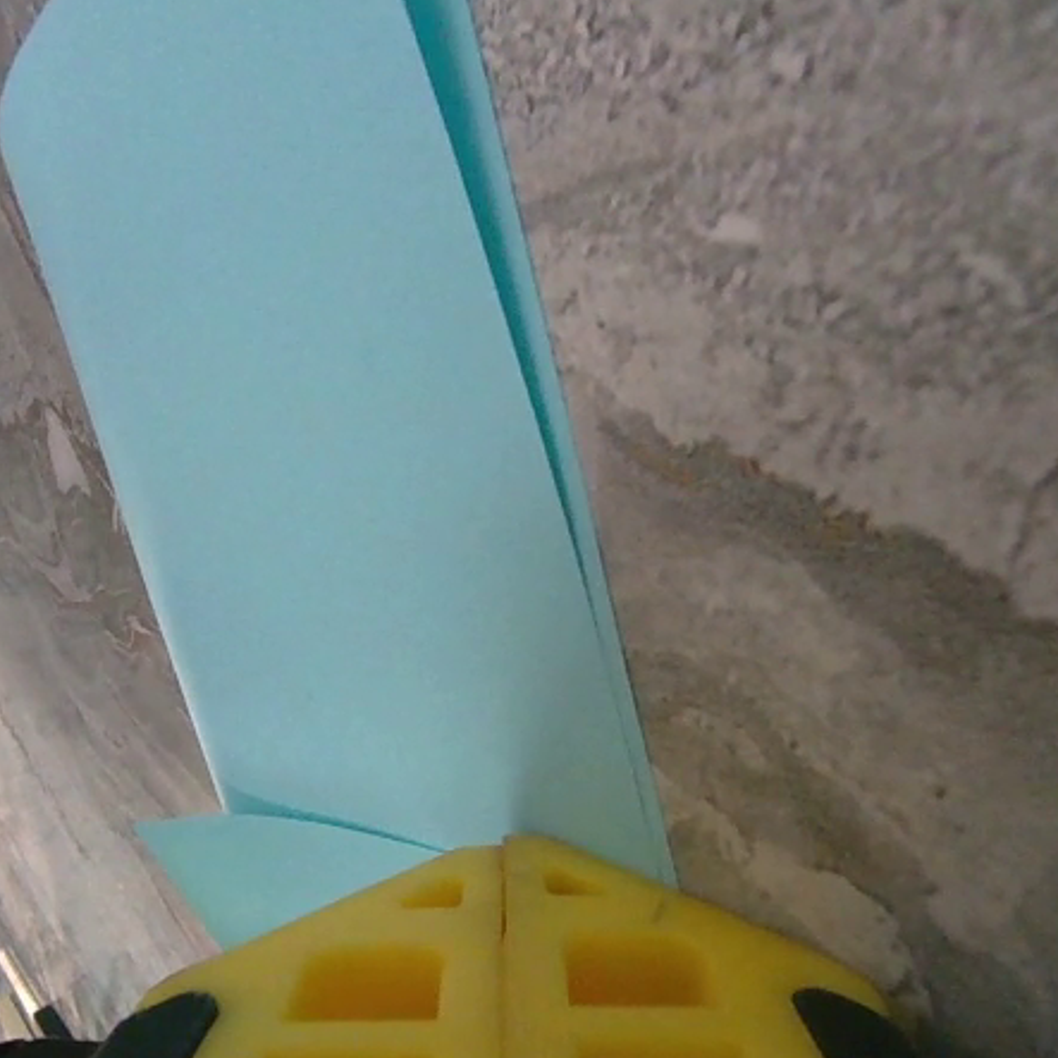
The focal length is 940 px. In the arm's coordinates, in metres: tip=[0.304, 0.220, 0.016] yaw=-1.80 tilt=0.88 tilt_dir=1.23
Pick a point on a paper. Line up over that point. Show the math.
Paper: pixel (330, 416)
Spot straight below the gripper: (526, 876)
Error right in the image ≈ -0.027 m
Error up in the image ≈ 0.044 m
Image right, in the arm's axes = (cos(yaw), sin(yaw)) = (cos(-1.80), sin(-1.80)) = (-0.227, -0.974)
Image up, in the arm's axes = (-sin(yaw), cos(yaw)) = (0.974, -0.227)
Move = error right * image right + error up * image up = -0.027 * (-0.227, -0.974) + 0.044 * (0.974, -0.227) = (0.049, 0.016) m
New position = tip + move = (0.304, 0.220) + (0.049, 0.016) = (0.353, 0.236) m
Length of the move = sqrt(0.049^2 + 0.016^2) = 0.052 m
Lined up before the move (within 0.02 m)? 0.052 >= 0.02, so no
